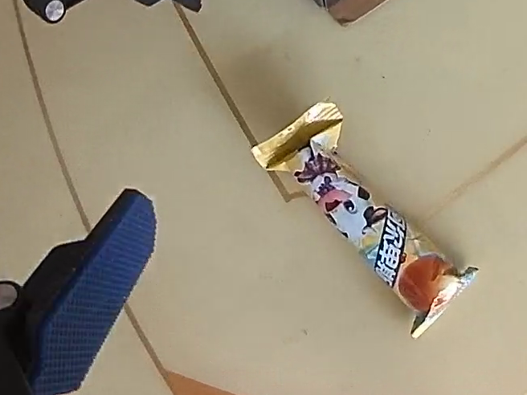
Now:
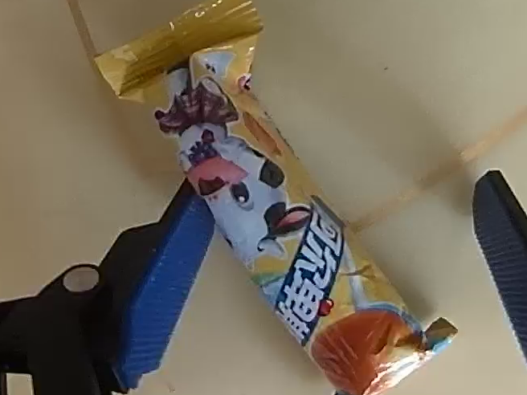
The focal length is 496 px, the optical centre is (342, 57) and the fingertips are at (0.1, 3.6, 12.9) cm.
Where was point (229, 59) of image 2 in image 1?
[327, 138]
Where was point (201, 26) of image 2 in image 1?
[312, 124]
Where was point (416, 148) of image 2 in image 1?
[451, 170]
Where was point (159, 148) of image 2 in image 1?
[293, 187]
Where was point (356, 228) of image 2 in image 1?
[415, 221]
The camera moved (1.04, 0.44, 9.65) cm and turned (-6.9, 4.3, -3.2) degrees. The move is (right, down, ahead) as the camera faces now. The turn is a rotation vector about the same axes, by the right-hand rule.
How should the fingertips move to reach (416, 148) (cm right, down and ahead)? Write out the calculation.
Same point in image 1: (451, 170)
Lens distortion: too large to triangulate
Depth by eye ≈ 12.7 cm
Right of the camera = (x − centre x) × depth ÷ focal length = (416 − 342) × 12.7 ÷ 496 = 1.9 cm
Down from the camera = (y − centre y) × depth ÷ focal length = (148 − 57) × 12.7 ÷ 496 = 2.3 cm
From the fingertips = (right, down, depth) − fingertips = (1.9, 2.3, 12.7) − (0.1, 3.6, 12.9) = (1.8, -1.3, -0.2) cm
Would the fingertips close on that exact spot? maybe
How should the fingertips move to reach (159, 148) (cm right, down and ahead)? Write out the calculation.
Same point in image 1: (293, 187)
Lens distortion: too large to triangulate
Depth by eye ≈ 12.7 cm
Right of the camera ≈ -5.0 cm
Down from the camera ≈ 2.5 cm
From the fingertips = (right, down, depth) − fingertips = (-5.0, 2.5, 12.7) − (0.1, 3.6, 12.9) = (-5.1, -1.1, -0.2) cm
Would the fingertips close on that exact spot? no
